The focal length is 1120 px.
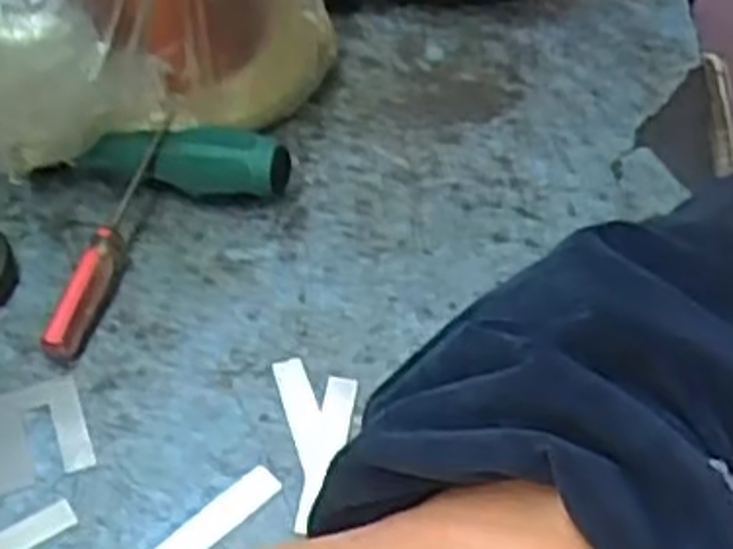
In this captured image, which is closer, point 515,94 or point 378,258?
point 378,258

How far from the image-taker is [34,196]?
1.596ft

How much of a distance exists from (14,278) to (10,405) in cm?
6.4

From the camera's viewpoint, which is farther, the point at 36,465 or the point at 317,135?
the point at 317,135

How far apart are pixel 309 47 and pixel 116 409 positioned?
0.204 m

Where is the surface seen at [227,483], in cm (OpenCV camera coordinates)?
(-4.8, 7.2, 38.5)

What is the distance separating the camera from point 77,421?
40.0 cm

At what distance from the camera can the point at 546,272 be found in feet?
1.048

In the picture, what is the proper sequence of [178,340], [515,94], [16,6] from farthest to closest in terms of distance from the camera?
[515,94]
[178,340]
[16,6]

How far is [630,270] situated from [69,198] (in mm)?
268

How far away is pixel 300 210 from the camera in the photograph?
1.574 feet

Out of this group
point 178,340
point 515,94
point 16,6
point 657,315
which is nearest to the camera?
point 657,315

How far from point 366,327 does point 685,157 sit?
0.175 meters

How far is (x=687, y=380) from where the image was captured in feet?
0.917

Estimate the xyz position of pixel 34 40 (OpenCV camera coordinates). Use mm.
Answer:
(-116, -82, 380)

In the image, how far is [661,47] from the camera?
0.563 m

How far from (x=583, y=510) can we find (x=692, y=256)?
109 millimetres

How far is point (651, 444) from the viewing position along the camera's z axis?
26.1 cm

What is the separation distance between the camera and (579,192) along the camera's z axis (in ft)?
1.605

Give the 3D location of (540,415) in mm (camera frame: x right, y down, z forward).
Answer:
(40, 33, 267)

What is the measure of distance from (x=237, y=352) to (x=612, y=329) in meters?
0.175

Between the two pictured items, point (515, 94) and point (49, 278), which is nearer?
point (49, 278)

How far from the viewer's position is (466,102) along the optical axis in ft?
1.760
